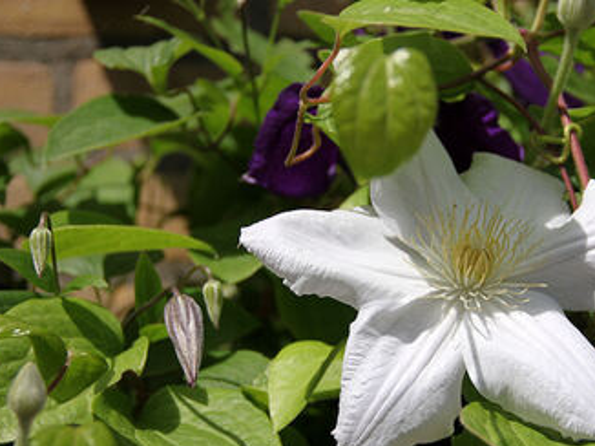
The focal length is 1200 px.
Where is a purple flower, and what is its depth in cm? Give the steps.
Location: (281, 145)
Edge pixels: (281, 92), (298, 196)
Size in the image = √((298 − 281)² + (196 − 92)²) = 105 px
Actual size ≈ 4.0 cm
Distance = focal length × actual size / size in the image = 1200 × 4.0 / 105 = 45.7 cm
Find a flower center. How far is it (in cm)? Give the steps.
Location: (473, 254)
Edge pixels: (407, 242), (537, 286)
Size in the image = √((537 − 407)² + (286 − 242)²) = 137 px
Actual size ≈ 4.3 cm
Distance = focal length × actual size / size in the image = 1200 × 4.3 / 137 = 37.7 cm
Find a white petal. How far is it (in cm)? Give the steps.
Location: (334, 256)
Edge pixels: (243, 231), (424, 282)
Size in the image = √((424 − 243)² + (282 − 231)²) = 188 px
Actual size ≈ 5.6 cm
Distance = focal length × actual size / size in the image = 1200 × 5.6 / 188 = 35.7 cm
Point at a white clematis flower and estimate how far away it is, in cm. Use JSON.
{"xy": [473, 295], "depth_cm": 37.5}
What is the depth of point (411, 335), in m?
0.358
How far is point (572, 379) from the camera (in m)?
0.342
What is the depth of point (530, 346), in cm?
35.3
